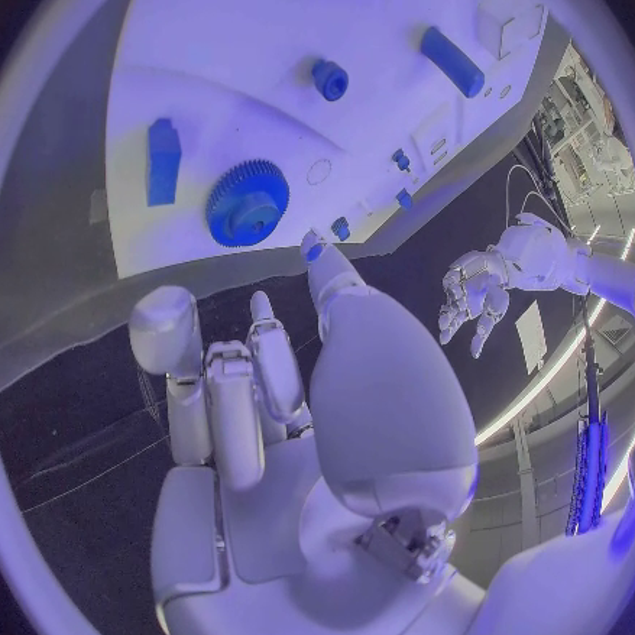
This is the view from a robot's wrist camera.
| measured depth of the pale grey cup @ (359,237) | no pale grey cup visible |
| gear pixel | (246,201) |
